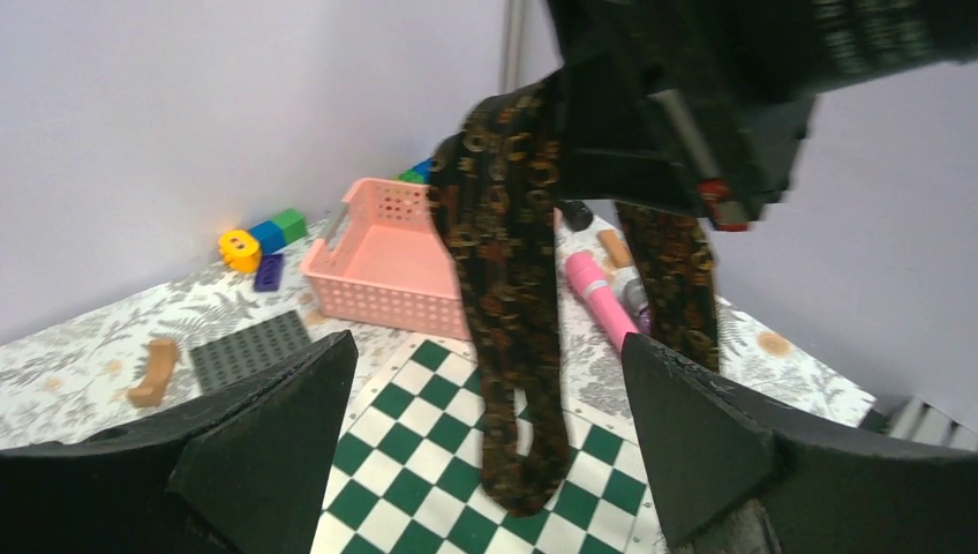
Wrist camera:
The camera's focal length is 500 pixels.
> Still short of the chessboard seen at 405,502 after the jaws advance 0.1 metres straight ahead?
no
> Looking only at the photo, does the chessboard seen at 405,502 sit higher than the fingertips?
no
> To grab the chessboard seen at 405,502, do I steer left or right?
left
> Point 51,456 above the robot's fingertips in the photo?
no
